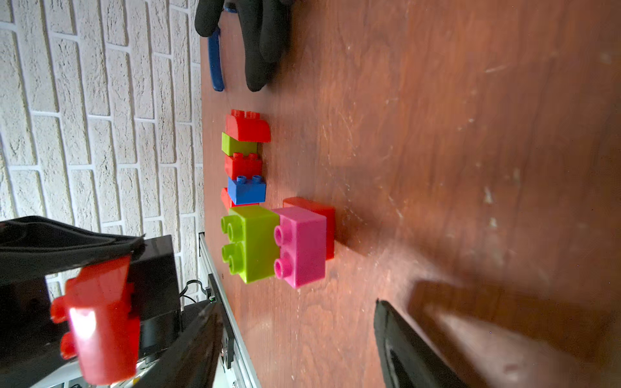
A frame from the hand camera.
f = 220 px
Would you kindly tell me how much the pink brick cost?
Sorry, a photo can't show its price.
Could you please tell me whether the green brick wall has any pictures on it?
The wall is white, not green.
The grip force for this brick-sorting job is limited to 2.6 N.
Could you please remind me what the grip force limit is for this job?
The grip force limit is 2.6 N.
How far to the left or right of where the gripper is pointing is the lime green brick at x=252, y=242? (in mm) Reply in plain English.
25 millimeters left to line up with the lime green brick at x=252, y=242.
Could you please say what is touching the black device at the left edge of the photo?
A red toy brick.
